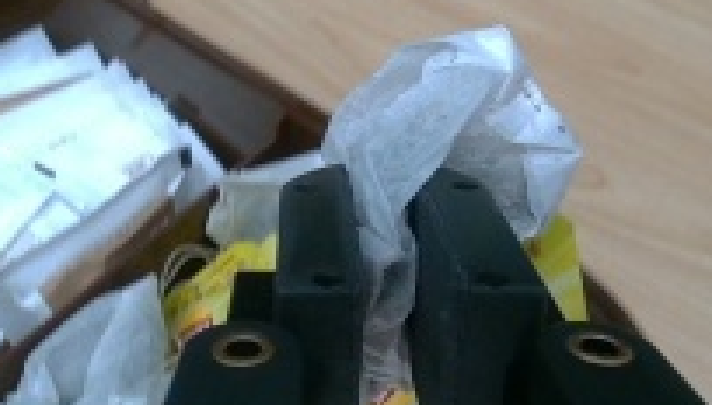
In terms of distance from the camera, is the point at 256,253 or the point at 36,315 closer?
the point at 36,315

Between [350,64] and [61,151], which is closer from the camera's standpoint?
[61,151]

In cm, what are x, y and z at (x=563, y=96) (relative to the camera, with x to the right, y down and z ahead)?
(8.1, -4.2, 30.6)

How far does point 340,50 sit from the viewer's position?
321 mm

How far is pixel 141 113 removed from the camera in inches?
10.05

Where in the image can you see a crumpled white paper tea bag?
[451, 109]

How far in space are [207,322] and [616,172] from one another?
0.539 feet

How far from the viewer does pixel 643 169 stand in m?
0.28

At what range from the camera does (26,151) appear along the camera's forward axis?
241 millimetres

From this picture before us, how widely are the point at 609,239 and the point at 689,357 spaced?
46mm

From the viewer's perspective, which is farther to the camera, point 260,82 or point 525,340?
point 260,82

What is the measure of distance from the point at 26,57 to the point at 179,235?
0.374ft

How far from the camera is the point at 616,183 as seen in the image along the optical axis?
278mm

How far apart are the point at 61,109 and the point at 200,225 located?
0.08 metres

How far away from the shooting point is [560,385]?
6.8cm

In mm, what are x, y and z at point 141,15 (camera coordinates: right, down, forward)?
(-69, -60, 239)

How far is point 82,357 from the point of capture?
0.561 feet

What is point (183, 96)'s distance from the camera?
0.824 feet
